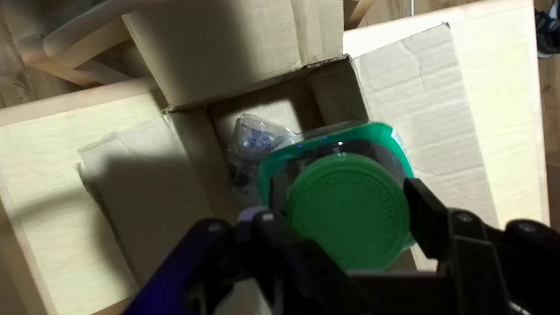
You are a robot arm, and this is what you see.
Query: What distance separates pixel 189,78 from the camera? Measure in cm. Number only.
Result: 26.8
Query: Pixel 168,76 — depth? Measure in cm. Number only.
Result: 26.2
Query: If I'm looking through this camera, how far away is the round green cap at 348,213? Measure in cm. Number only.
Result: 14.9
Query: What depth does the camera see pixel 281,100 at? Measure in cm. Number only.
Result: 51.1
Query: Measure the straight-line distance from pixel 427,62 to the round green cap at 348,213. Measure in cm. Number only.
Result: 19.1
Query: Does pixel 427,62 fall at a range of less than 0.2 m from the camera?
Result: No
